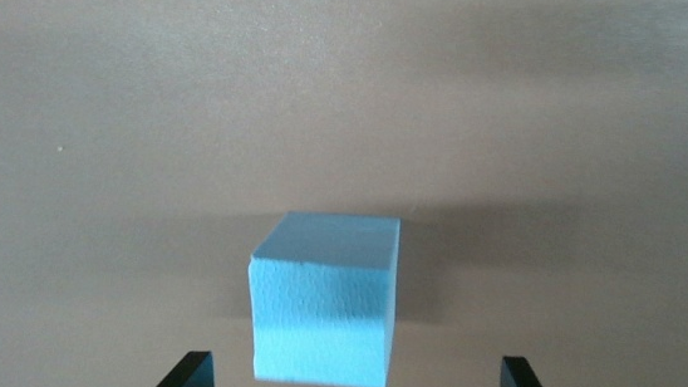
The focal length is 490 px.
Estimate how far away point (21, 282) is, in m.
0.286
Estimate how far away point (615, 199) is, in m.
0.241
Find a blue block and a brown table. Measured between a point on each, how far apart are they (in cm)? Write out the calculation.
Blue block: at (323, 303), depth: about 20.8 cm
Brown table: at (584, 70), depth: about 22.4 cm
Gap across the image: about 15.7 cm
Depth gap = 22.4 - 20.8 = 1.6 cm
Total distance = sqrt(gap across the image^2 + depth gap^2) = sqrt(15.7^2 + 1.6^2) = 15.8 cm
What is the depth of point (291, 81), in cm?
23.6
